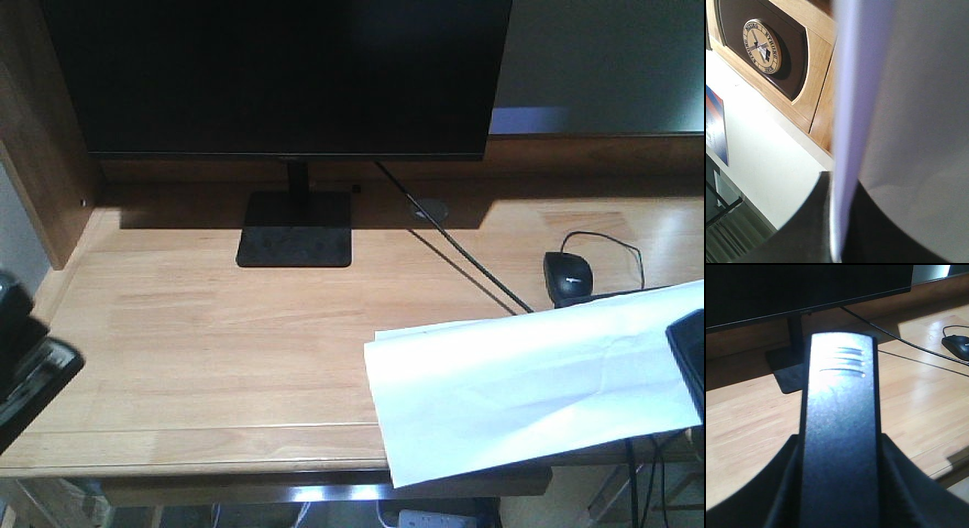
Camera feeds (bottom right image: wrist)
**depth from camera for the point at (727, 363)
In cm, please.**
69.0

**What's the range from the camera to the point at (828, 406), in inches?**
4.0

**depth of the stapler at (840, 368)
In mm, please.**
108

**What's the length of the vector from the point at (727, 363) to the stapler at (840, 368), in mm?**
650

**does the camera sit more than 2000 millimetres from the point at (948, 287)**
Nope.

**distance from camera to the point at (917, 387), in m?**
0.614

